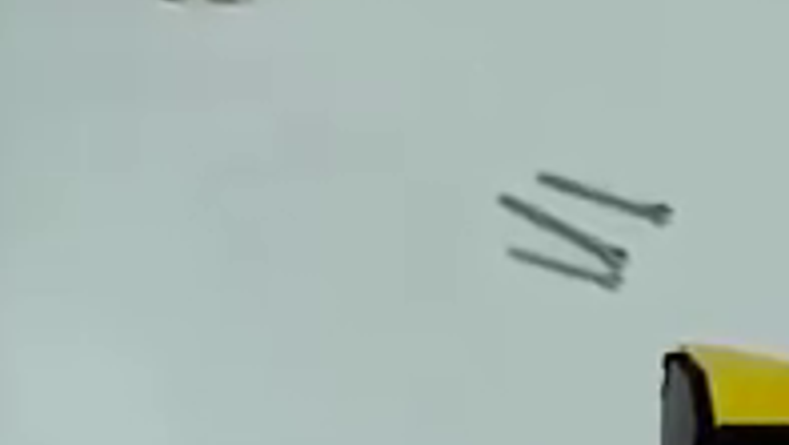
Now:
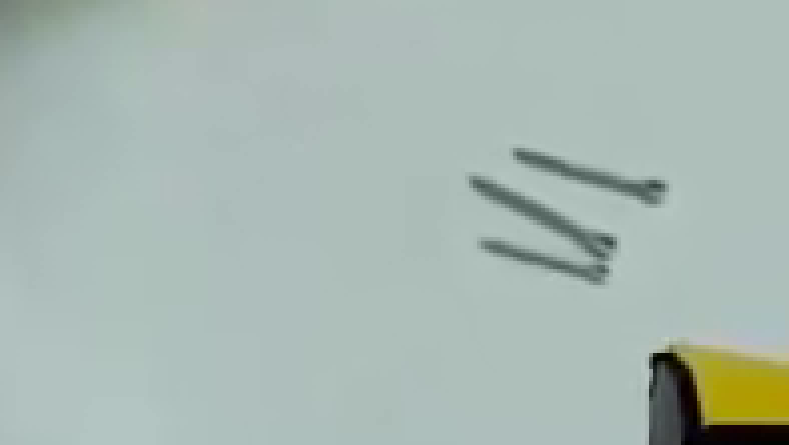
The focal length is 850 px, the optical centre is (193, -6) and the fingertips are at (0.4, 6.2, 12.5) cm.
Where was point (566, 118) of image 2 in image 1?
[583, 142]
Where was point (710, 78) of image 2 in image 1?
[713, 118]
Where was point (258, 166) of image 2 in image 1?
[303, 179]
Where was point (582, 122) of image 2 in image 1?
[598, 146]
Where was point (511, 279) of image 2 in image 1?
[532, 288]
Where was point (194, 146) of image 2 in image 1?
[242, 159]
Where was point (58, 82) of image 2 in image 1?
[99, 94]
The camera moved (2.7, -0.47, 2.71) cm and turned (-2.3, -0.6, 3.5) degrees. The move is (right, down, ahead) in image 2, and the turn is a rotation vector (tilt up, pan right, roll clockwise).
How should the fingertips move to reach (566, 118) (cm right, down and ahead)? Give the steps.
Same point in image 1: (583, 142)
Lens distortion: too large to triangulate
Depth ≈ 26.8 cm
Right of the camera ≈ 12.7 cm
Down from the camera ≈ 4.2 cm
From the fingertips = (right, down, depth) - fingertips = (12.7, 4.2, 26.8) - (0.4, 6.2, 12.5) = (12.3, -2.0, 14.3) cm
Between the fingers? no
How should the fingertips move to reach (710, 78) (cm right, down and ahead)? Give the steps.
Same point in image 1: (713, 118)
Lens distortion: too large to triangulate
Depth ≈ 26.5 cm
Right of the camera ≈ 18.7 cm
Down from the camera ≈ 3.0 cm
From the fingertips = (right, down, depth) - fingertips = (18.7, 3.0, 26.5) - (0.4, 6.2, 12.5) = (18.3, -3.2, 14.0) cm
Between the fingers? no
